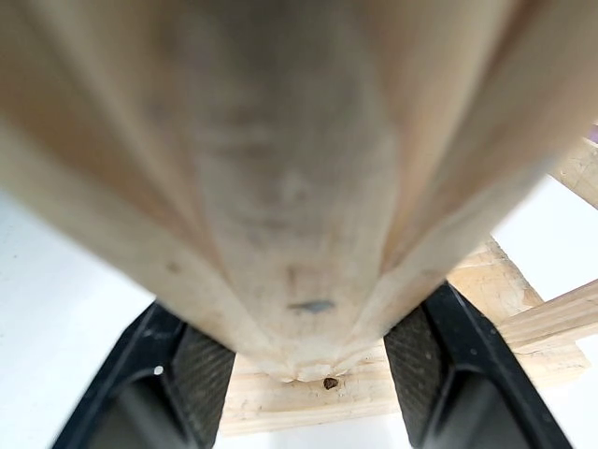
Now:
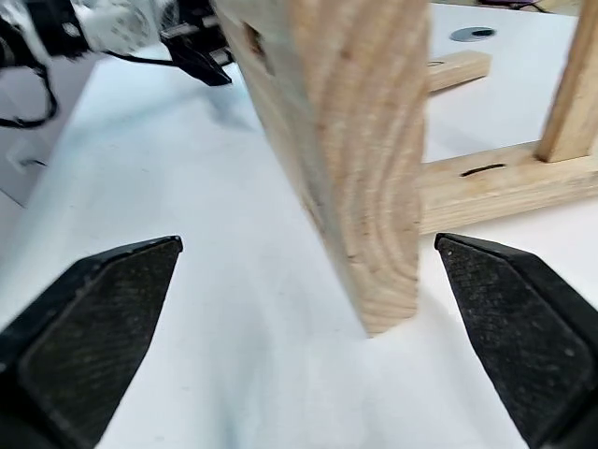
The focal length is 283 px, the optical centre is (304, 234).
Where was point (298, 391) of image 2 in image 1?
out of view
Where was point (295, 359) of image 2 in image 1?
out of view
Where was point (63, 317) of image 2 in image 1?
on the gripper
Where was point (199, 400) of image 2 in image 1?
out of view
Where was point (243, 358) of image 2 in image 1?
out of view
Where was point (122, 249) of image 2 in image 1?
on the gripper
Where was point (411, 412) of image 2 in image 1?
out of view
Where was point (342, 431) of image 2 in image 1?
out of view
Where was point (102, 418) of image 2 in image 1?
on the gripper
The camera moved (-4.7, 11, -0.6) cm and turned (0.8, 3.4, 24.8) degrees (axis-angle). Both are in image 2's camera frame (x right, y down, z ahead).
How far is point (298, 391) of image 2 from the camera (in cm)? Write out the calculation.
Match in image 1: out of view, so can't triangulate
Depth ≈ 12.1 cm
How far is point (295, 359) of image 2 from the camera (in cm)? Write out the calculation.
Match in image 1: out of view, so can't triangulate
Depth ≈ 13.1 cm
